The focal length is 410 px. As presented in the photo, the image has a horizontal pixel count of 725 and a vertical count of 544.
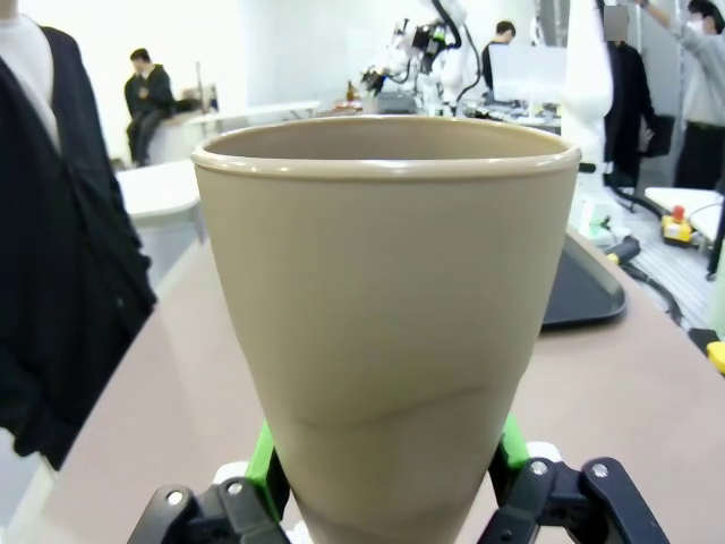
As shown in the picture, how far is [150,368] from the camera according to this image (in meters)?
0.354

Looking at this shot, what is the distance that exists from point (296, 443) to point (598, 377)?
31.7 centimetres

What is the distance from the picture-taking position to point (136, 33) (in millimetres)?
3302

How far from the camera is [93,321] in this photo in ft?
1.528

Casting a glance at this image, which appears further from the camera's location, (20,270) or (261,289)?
(20,270)

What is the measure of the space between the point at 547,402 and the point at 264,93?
161.19 inches

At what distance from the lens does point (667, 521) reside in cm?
18.0

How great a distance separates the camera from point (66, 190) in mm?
415

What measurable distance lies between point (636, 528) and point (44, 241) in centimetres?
56.0

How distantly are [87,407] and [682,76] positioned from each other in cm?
372.9

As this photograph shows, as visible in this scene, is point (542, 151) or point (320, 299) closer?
point (320, 299)

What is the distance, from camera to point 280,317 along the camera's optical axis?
70 mm

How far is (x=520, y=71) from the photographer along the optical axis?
6.613 ft

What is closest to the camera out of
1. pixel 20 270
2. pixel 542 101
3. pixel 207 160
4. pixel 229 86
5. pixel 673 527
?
pixel 207 160

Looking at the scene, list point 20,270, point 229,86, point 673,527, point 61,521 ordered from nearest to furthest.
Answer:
point 673,527 → point 61,521 → point 20,270 → point 229,86

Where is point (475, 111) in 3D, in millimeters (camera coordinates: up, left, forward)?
(1073, -720, 2453)

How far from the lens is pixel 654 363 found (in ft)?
1.040

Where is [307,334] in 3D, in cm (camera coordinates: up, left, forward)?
(-1.0, 0.9, 6.9)

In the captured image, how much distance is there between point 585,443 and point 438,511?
216 millimetres

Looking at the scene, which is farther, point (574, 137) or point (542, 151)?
point (574, 137)

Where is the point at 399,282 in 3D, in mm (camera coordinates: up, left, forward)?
(-1, -5, 62)

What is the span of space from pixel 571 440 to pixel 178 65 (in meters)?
4.552

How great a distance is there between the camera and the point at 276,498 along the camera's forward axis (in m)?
0.106
